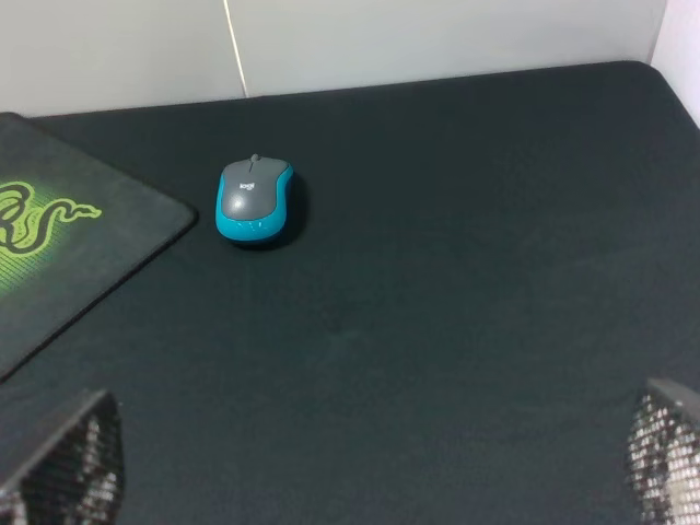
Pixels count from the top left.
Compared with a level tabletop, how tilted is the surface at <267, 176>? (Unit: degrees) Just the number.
17
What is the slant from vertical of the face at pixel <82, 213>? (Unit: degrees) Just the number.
89
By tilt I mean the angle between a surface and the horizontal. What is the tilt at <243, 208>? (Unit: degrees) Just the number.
28
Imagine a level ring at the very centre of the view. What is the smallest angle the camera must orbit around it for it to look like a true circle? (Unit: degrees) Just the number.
43
